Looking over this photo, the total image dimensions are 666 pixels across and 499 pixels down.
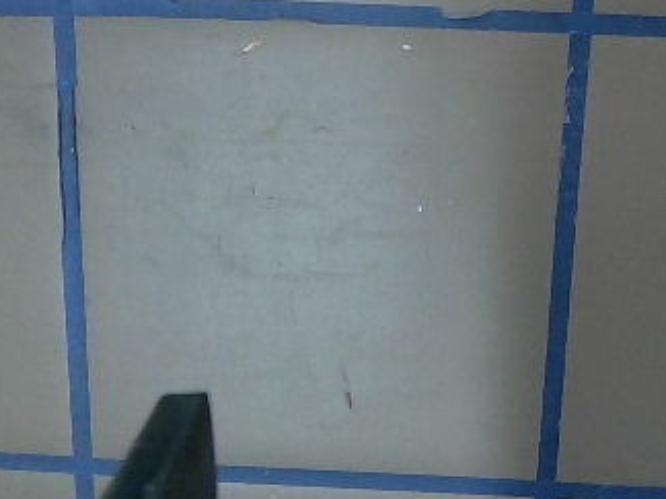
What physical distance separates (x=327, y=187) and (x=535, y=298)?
0.114 meters

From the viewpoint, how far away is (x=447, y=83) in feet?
1.425

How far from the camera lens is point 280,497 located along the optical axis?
20.15 inches

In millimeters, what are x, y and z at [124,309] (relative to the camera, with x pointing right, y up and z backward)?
(-102, -29, -489)

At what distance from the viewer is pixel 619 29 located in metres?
0.417

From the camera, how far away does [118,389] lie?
50.3 centimetres

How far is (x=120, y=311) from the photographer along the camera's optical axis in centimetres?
49.0

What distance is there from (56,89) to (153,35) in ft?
0.175

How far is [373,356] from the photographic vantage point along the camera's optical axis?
0.481 metres

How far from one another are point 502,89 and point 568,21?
4.2 centimetres

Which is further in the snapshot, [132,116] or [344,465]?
[344,465]

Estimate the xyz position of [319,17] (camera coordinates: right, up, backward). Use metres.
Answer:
(-0.006, 0.105, -0.433)

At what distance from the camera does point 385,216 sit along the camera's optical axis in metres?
0.458

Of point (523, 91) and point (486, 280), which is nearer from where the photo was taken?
point (523, 91)

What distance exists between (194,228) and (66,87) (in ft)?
0.289

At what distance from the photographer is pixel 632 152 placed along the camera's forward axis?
433mm

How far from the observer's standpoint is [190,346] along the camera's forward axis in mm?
491

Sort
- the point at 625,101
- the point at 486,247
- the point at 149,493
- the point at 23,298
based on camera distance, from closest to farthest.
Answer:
the point at 149,493
the point at 625,101
the point at 486,247
the point at 23,298

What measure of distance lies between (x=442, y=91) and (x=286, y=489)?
0.727ft

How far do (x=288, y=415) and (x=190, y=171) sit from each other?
0.133 m

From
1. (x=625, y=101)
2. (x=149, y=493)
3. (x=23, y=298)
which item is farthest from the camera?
(x=23, y=298)

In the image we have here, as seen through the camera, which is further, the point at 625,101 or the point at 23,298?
the point at 23,298

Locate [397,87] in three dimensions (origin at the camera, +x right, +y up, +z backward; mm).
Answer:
(30, 75, -438)
